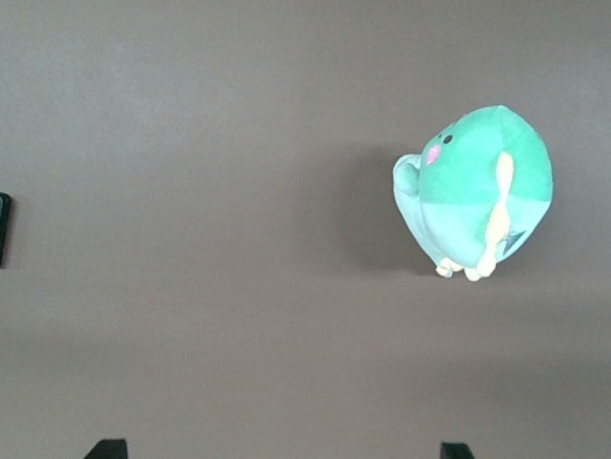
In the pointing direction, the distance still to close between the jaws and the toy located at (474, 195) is 24.1 centimeters.
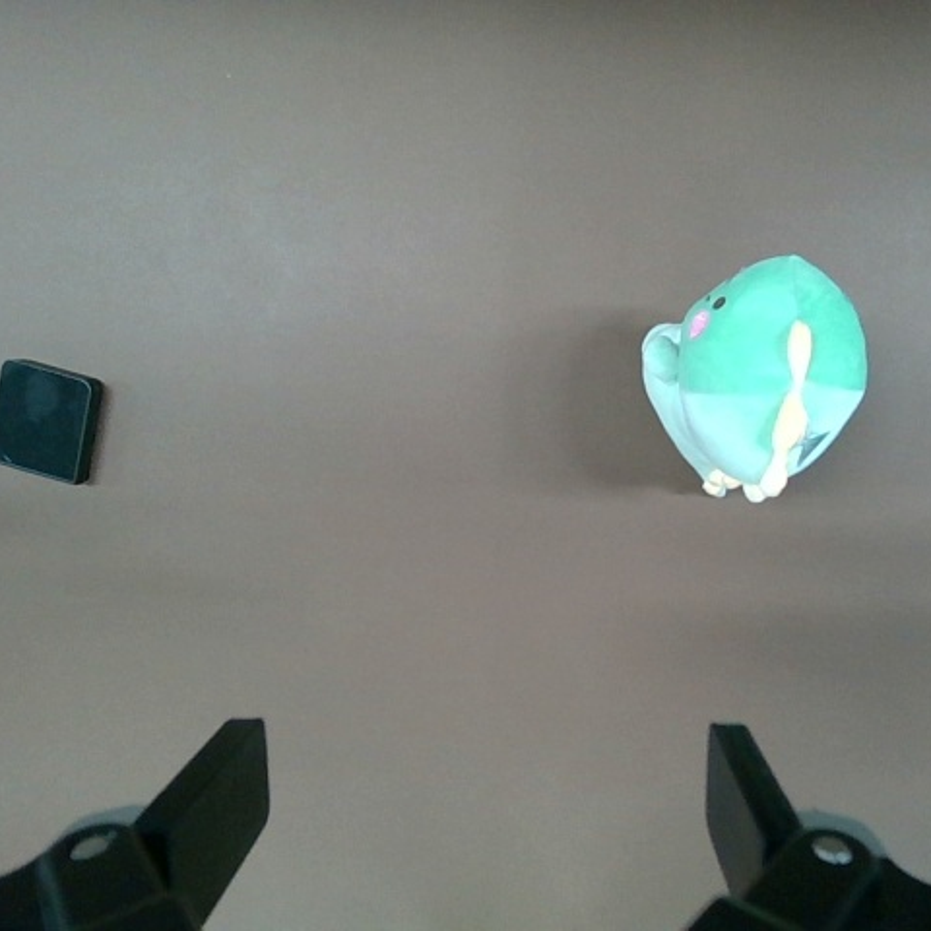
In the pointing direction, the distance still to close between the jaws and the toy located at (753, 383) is 24.3 centimeters.
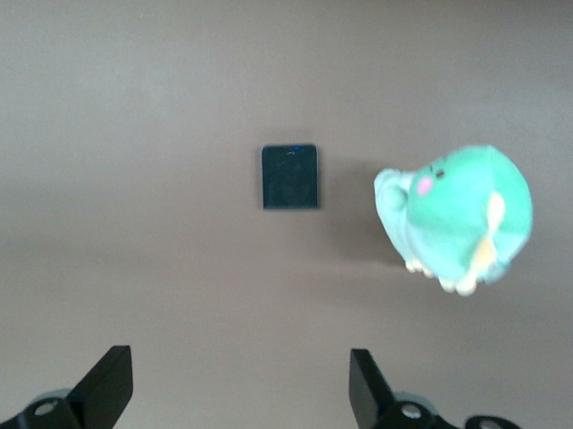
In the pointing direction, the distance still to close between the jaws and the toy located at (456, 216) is 15.6 centimeters.
